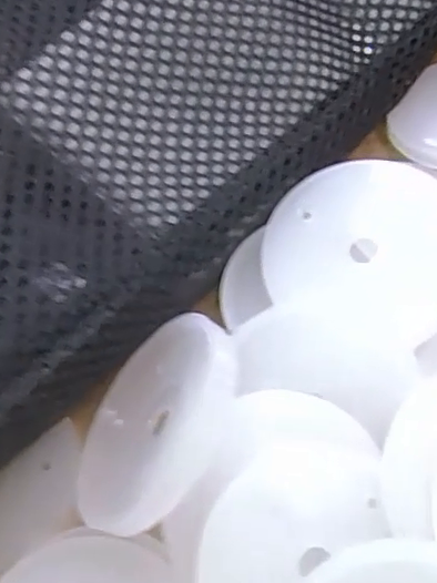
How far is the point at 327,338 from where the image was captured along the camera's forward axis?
0.515 feet

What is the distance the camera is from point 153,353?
16.3 centimetres

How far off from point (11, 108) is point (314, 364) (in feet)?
0.319

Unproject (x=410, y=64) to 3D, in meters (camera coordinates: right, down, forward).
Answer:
(0.057, -0.068, 0.200)

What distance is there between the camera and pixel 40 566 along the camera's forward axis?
146 millimetres

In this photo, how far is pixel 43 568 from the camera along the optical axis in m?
0.146

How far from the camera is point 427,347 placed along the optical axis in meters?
0.160

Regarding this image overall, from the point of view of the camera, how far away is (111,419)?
6.23 inches

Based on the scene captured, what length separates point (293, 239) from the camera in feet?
0.557

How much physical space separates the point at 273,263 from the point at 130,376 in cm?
4.6

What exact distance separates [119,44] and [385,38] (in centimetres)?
8.1

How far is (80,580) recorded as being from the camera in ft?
0.475

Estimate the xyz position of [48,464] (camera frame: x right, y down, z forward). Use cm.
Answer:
(-4.2, 4.3, 16.3)

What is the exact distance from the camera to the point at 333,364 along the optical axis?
155mm

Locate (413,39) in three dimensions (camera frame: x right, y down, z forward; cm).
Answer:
(5.8, -7.5, 19.9)
